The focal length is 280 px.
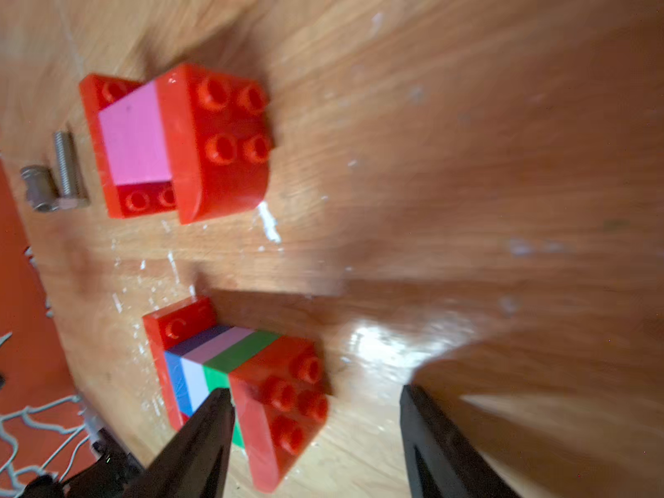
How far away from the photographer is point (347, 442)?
0.408 feet

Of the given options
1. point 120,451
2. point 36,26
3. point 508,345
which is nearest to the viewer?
point 508,345

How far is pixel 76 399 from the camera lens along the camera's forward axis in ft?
2.11

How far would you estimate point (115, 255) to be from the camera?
252 mm

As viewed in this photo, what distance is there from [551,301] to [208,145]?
0.341 ft

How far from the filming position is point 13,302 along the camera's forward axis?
1.858 ft

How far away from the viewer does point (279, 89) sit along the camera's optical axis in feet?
0.33

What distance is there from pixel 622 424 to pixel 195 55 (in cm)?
18.5

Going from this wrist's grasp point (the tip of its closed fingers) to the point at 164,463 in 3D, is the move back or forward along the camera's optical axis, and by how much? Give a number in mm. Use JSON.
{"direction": "back", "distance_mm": 32}

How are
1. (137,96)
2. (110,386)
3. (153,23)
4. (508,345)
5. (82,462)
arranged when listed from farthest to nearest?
(82,462) > (110,386) > (153,23) > (137,96) > (508,345)

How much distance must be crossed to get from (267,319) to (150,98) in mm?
99

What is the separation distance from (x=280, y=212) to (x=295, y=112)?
0.04 meters

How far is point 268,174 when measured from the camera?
0.11 m

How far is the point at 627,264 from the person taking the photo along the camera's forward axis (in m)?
0.06

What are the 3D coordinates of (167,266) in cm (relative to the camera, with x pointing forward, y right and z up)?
(19.0, -11.6, -1.1)

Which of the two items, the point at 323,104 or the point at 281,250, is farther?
the point at 281,250

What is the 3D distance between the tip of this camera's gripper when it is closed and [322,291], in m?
0.04

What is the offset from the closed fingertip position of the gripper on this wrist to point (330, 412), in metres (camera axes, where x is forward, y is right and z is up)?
(0.030, 0.004, -0.019)

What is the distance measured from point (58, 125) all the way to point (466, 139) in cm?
38.7

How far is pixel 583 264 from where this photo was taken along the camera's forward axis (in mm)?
66

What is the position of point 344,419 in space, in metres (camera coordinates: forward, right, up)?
(0.122, 0.005, -0.068)

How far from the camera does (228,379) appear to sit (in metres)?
0.11

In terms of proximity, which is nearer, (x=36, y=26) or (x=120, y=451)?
(x=36, y=26)

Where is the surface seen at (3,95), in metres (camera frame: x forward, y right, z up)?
(0.401, -0.516, 0.225)

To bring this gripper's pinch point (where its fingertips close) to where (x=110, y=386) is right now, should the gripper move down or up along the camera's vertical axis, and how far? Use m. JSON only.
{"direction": "down", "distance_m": 0.139}

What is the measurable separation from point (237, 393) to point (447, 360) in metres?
0.08

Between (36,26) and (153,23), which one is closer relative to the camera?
(153,23)
